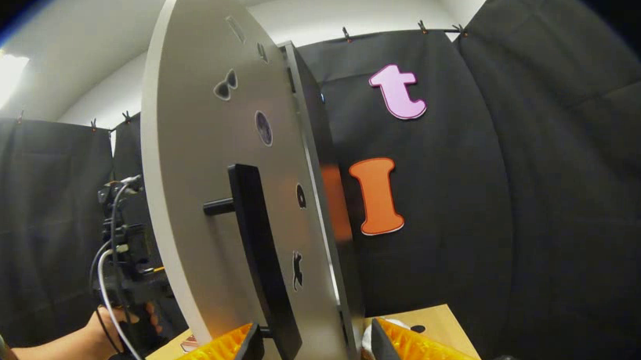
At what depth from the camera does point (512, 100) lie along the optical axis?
24.44 inches

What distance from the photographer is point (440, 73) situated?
72.9 centimetres

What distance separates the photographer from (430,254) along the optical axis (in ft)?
2.31

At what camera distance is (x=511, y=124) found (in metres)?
0.65

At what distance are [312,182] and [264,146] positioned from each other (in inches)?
6.48

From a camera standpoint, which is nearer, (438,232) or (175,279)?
(175,279)

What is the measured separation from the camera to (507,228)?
67.6 centimetres

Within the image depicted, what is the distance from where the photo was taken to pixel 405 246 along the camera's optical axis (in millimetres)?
717

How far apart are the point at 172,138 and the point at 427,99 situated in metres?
0.79

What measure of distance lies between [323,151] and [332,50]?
0.54 m

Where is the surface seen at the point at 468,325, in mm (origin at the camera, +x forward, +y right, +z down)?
(667, 567, 586)

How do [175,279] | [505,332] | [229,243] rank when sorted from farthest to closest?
[505,332] > [229,243] > [175,279]

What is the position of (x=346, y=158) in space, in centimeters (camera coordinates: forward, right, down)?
(74.7, 7.8, -7.4)

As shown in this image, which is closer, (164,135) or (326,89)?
(164,135)

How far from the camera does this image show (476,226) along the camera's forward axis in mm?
692

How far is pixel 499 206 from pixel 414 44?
2.301 ft

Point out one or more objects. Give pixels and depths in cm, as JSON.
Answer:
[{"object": "door", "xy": [200, 181], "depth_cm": 14.5}]

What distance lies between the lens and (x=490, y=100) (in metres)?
0.70
